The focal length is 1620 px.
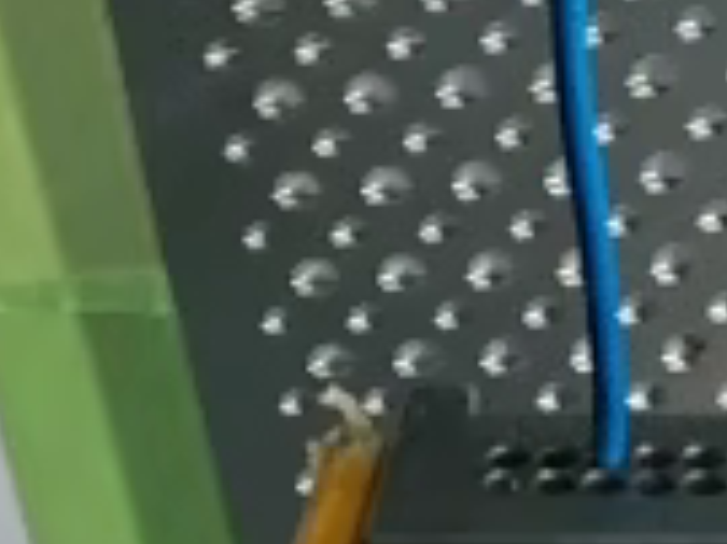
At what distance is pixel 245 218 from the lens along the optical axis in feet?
1.172

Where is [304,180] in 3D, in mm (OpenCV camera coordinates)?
(-12, -19, 350)

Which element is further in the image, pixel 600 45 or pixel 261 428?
pixel 261 428

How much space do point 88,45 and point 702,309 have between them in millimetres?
140

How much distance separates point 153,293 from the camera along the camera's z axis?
0.372 metres

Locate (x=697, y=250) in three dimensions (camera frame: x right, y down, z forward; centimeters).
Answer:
(6.8, -0.4, 32.7)

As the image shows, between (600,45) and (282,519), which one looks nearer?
(600,45)

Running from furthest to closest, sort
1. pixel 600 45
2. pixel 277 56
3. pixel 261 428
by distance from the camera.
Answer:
1. pixel 261 428
2. pixel 277 56
3. pixel 600 45

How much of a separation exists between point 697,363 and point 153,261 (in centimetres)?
12.2

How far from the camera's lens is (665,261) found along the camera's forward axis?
33.2cm

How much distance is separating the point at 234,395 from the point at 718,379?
0.362 feet

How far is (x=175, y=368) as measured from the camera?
0.377 metres

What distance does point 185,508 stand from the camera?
0.391 metres

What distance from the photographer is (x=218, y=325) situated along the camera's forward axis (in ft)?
1.210

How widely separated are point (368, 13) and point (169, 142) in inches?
2.15

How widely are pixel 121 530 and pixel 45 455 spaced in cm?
2.5

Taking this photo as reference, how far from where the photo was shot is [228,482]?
15.12 inches

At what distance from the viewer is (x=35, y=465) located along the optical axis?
0.400 meters

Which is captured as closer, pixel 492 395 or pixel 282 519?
pixel 492 395

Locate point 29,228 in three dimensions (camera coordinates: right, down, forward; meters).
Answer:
(-0.072, -0.009, 0.375)

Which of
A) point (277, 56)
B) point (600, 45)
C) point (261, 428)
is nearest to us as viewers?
point (600, 45)

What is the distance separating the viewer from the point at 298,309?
36.1 cm

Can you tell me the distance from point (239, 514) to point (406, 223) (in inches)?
3.41
